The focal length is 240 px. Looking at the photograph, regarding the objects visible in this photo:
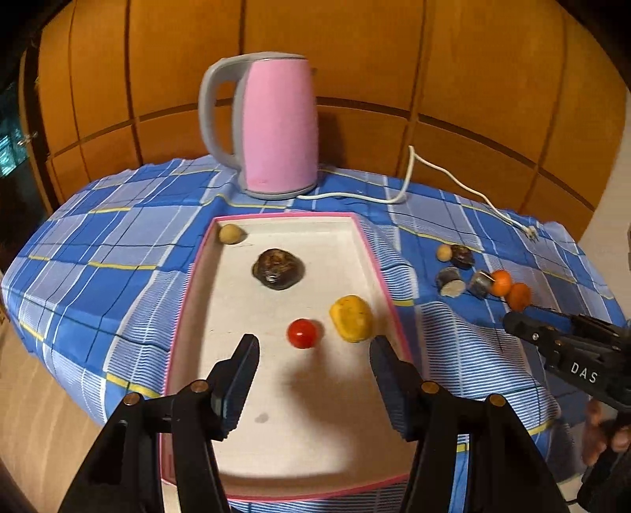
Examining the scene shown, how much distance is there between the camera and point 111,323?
0.20 meters

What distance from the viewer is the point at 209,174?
1.504ft

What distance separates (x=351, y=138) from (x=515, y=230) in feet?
1.47

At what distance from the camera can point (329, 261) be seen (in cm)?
29.1

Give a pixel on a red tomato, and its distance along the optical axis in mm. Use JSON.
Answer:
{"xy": [302, 334], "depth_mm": 196}

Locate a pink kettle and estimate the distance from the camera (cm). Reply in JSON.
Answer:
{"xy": [277, 126], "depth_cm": 30.5}

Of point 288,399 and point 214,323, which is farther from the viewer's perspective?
point 214,323

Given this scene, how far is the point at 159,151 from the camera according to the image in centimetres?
54.9

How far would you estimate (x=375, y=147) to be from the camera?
0.48 metres

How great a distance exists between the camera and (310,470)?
13.5cm

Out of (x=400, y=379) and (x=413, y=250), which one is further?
(x=413, y=250)

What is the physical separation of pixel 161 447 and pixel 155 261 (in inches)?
9.79

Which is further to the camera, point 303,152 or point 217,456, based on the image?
point 303,152

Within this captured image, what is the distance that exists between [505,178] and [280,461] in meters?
0.71

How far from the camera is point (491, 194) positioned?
48.3 cm

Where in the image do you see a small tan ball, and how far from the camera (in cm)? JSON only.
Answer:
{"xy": [230, 234], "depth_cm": 29.4}

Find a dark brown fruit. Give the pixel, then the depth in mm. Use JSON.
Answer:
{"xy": [277, 268], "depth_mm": 245}

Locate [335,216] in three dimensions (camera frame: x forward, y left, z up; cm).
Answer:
(31.6, -2.9, 7.8)

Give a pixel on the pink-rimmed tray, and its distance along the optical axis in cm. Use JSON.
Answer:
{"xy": [196, 276], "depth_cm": 23.5}

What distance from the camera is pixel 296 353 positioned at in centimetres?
20.6

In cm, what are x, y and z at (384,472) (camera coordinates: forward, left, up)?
(13.2, -5.4, -14.9)

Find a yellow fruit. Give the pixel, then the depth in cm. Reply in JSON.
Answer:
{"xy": [351, 319], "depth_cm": 20.9}

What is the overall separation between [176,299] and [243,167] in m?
0.24
